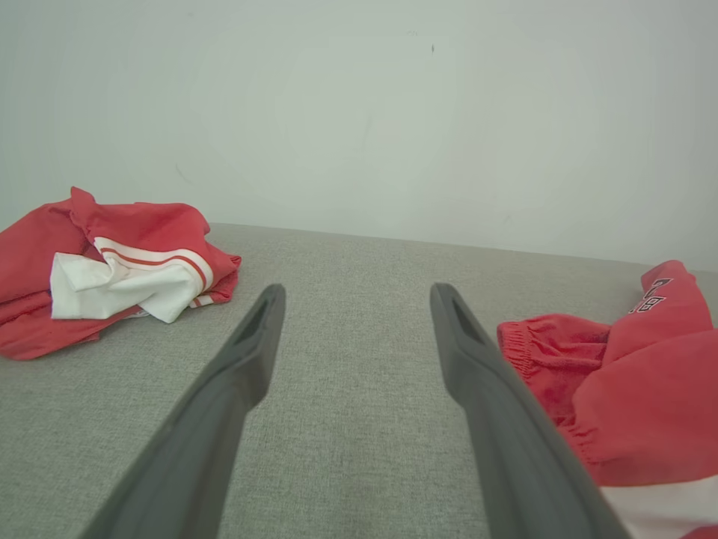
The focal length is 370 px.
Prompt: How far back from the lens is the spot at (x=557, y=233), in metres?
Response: Close to 0.669 m.

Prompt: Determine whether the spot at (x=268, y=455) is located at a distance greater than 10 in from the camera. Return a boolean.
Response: False

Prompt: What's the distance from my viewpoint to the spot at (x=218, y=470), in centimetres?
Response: I'd estimate 6.5 cm.

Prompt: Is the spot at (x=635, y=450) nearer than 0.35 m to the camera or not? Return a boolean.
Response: True

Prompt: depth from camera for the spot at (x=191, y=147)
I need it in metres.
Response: Estimated at 0.617 m.

